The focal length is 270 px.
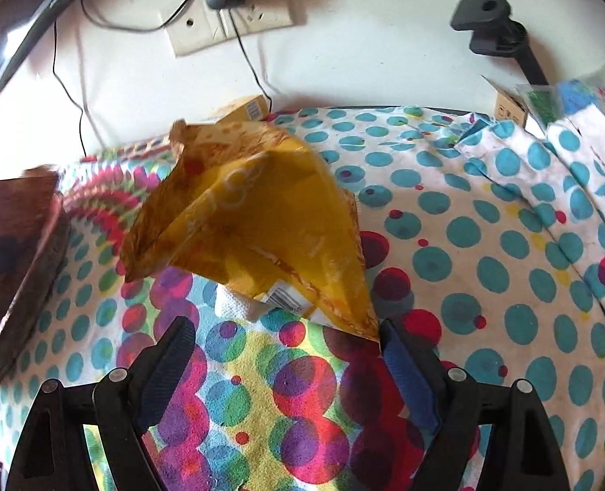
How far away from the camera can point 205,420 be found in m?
0.104

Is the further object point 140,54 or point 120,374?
point 140,54

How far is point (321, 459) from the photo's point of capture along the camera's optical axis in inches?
3.28

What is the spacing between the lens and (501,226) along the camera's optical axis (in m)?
0.146

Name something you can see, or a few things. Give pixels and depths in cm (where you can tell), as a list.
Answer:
- sock (235, 302): 12.3 cm
- yellow bag (261, 230)
- brown bag (7, 206)
- polka-dot cloth (482, 256): 13.6 cm

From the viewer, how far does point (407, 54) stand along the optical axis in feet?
0.789

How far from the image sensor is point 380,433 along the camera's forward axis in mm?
89

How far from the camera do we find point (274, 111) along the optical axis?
33.2 centimetres

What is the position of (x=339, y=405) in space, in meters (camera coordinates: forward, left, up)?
(0.097, -0.017, -0.067)

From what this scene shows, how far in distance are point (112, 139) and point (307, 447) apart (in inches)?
22.05

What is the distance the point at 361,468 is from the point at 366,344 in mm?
58

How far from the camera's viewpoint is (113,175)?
29.2 cm

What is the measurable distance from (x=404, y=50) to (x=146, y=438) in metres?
0.418

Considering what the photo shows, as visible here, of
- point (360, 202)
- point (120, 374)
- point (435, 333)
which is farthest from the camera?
point (360, 202)

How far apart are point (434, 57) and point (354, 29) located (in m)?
0.101

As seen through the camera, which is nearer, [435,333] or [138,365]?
[138,365]

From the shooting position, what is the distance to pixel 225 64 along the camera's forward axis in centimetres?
28.5

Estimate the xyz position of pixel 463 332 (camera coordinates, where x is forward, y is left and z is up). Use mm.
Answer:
(111, -82, -43)
